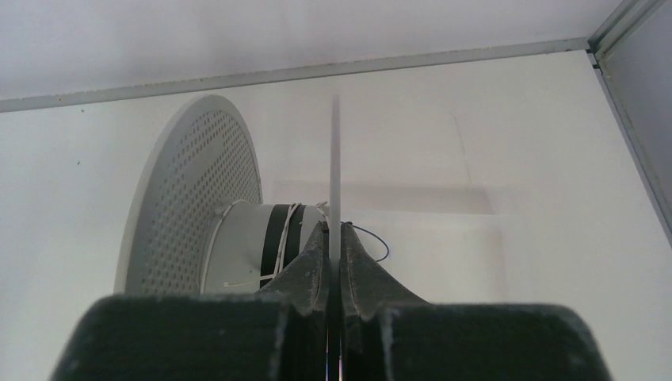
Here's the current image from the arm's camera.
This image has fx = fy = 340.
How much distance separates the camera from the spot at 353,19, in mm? 454
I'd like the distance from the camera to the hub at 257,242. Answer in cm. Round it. 16
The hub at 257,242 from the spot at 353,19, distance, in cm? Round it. 39
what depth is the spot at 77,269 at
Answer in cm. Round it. 43
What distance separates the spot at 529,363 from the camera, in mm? 30
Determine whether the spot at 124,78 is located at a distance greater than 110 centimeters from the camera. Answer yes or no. no
